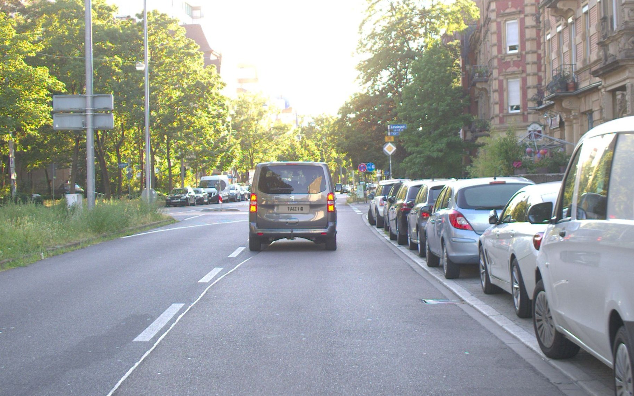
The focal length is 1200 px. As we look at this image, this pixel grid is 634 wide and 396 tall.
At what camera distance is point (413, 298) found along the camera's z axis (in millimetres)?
15416

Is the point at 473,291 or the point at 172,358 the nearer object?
the point at 172,358

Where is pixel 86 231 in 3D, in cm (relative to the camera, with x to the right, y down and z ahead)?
(-542, 78, 2810)

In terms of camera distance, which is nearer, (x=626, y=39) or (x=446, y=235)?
(x=446, y=235)

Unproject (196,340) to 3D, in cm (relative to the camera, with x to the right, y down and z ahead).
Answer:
(-113, 133, 1125)

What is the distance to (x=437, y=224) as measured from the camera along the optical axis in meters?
20.1

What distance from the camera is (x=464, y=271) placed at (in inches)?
696

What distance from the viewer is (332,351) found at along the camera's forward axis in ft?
34.3

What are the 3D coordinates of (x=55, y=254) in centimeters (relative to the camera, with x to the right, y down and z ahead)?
(-491, 106, 2244)

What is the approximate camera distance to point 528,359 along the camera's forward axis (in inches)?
401

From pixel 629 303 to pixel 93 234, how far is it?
22649mm

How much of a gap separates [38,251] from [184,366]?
13224mm

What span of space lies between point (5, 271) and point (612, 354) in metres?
12.6

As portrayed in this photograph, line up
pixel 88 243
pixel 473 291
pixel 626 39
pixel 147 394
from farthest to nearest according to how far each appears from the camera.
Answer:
pixel 626 39
pixel 88 243
pixel 473 291
pixel 147 394

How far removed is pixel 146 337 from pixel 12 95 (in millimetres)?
55467

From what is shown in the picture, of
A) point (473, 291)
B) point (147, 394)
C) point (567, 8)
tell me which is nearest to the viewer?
point (147, 394)

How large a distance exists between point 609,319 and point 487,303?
7.32m

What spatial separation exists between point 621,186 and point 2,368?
5.11 metres

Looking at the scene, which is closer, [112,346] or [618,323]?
[618,323]

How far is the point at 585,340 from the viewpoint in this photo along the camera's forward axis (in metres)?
8.56

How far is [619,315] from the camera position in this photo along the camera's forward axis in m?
6.91

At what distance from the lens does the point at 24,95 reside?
63.9m

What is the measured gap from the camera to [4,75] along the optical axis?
6386 cm
